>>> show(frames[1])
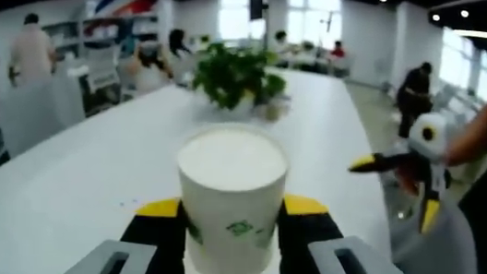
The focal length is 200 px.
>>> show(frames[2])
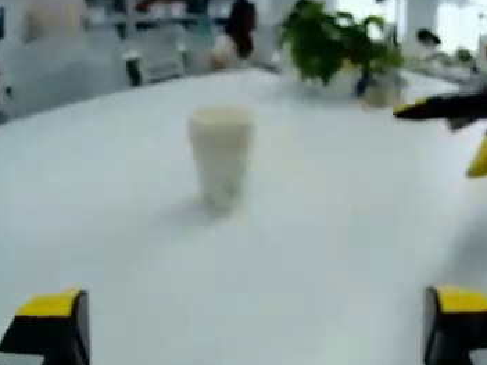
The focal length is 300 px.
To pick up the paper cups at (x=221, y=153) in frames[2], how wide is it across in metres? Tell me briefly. 0.057m, roughly.
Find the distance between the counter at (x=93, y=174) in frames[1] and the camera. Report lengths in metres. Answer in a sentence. I'd say 0.463m.
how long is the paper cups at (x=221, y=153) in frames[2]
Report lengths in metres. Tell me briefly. 0.125m, roughly.
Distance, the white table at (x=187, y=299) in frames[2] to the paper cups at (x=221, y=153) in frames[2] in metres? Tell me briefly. Somewhere around 0.149m.
